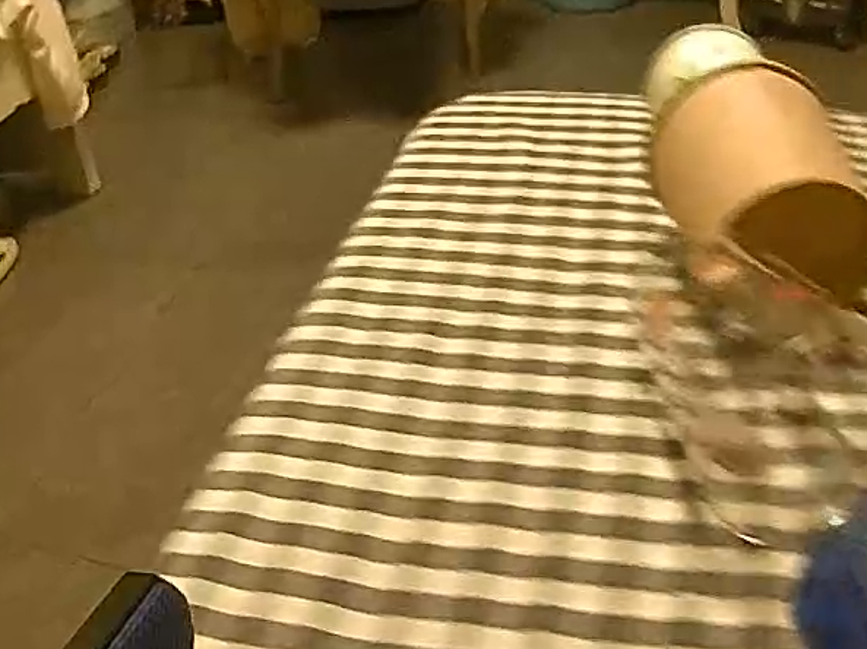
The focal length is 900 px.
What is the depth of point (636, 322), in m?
0.364
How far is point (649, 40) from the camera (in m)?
2.308
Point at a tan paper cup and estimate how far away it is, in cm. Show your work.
Pixel: (750, 162)
Edge pixels: (685, 235), (845, 156)
Size in pixels = √((845 − 685)² + (235 − 156)²) = 178 px
Physical size ≈ 7.0 cm
Distance = focal length × physical size / size in pixels = 900 × 7.0 / 178 = 35.4 cm
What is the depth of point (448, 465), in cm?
29.6
